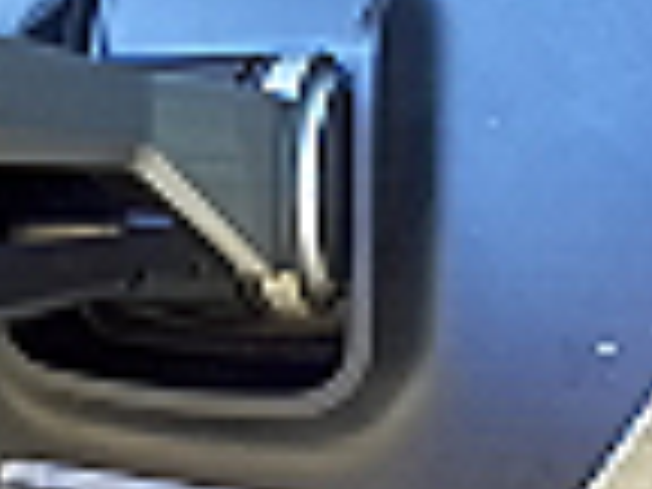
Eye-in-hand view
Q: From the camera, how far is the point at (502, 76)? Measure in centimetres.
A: 39.0 cm
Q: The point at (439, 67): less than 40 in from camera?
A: Yes
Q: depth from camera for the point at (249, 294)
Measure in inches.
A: 13.3 in
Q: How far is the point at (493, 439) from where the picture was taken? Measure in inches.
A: 15.1 in
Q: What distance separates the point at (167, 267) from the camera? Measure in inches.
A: 11.3 in
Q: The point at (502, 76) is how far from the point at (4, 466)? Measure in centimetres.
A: 34.7 cm
